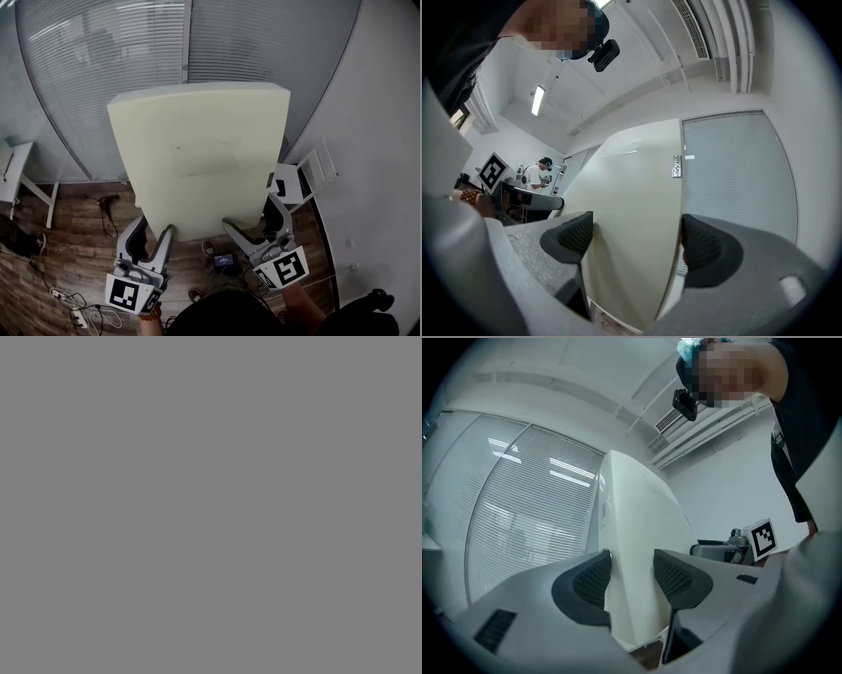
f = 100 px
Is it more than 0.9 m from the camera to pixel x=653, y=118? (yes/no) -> Yes.
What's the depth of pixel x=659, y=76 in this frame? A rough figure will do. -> 1.4 m.
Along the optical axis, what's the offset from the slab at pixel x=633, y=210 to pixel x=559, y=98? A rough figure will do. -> 2.0 m.
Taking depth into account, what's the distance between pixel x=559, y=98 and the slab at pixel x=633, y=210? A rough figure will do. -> 3.5 m.
